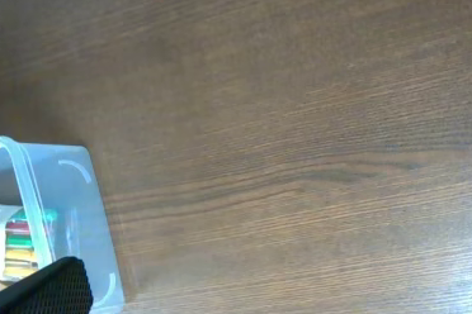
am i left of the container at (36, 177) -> Nope
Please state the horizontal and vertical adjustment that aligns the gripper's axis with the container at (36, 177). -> 19.0 cm to the left; 9.5 cm down
